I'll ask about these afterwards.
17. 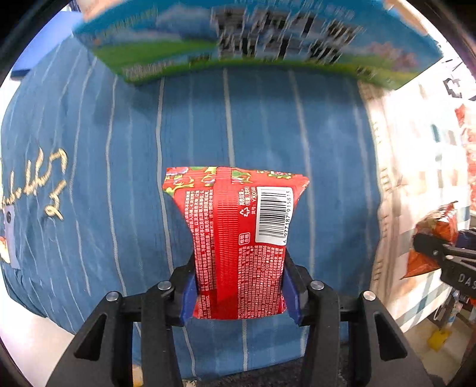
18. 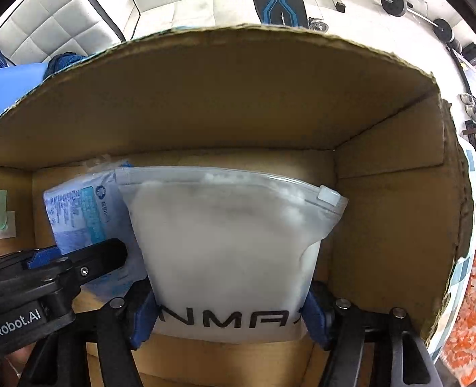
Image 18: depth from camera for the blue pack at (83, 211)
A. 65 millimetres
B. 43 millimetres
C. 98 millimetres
C. 98 millimetres
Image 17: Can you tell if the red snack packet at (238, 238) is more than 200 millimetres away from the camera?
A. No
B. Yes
A. No
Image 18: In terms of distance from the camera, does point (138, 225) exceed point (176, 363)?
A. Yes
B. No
B. No
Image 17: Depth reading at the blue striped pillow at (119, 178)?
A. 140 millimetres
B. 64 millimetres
A. 140 millimetres
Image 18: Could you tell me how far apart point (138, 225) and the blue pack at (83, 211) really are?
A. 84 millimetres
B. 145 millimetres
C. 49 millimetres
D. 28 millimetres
C. 49 millimetres
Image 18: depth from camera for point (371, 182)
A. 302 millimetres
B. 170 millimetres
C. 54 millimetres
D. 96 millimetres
D. 96 millimetres
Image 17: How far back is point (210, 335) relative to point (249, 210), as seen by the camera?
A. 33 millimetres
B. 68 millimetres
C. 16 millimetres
B. 68 millimetres
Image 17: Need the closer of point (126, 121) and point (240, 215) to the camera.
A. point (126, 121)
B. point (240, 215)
B. point (240, 215)
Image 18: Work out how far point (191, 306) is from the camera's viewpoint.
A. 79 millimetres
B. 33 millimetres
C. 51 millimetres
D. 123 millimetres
A. 79 millimetres
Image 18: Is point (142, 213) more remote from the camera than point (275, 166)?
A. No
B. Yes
A. No
